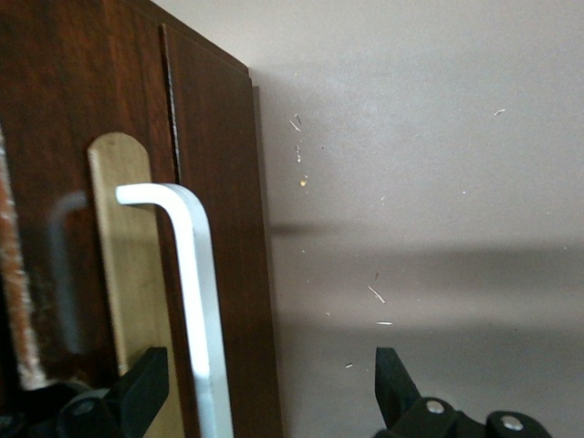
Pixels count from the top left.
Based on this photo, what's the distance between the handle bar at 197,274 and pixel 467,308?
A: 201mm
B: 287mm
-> A
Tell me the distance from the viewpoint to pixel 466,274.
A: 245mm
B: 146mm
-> A
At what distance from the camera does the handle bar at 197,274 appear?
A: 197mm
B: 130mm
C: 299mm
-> B
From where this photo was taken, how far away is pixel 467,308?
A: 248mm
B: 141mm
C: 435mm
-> A
